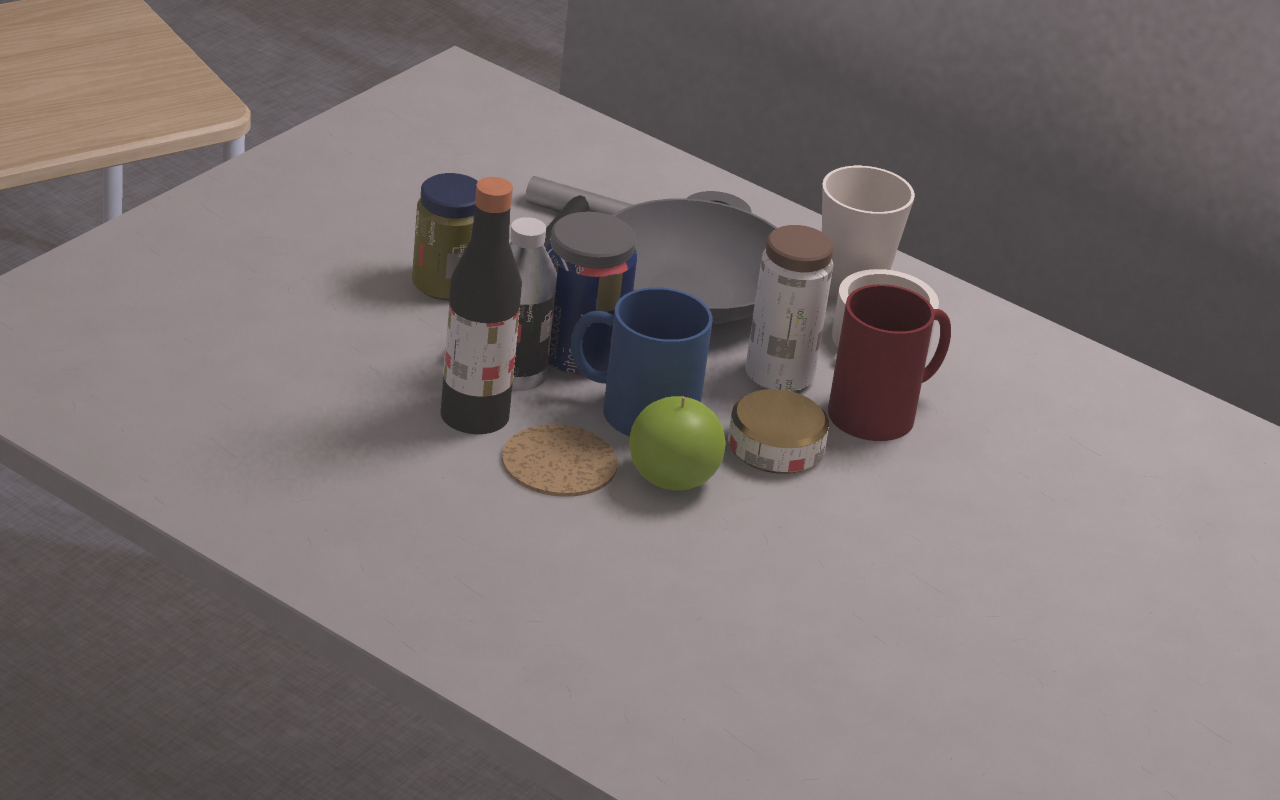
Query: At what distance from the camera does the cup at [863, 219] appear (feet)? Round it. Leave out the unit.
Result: 9
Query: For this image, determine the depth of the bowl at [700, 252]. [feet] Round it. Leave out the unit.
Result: 9
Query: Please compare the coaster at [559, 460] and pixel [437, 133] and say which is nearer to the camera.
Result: coaster at [559, 460]
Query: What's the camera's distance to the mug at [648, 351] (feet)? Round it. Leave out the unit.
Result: 8
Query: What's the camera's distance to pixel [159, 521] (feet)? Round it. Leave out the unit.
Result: 8
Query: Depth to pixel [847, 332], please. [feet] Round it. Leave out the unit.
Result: 8
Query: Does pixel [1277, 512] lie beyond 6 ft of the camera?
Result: yes
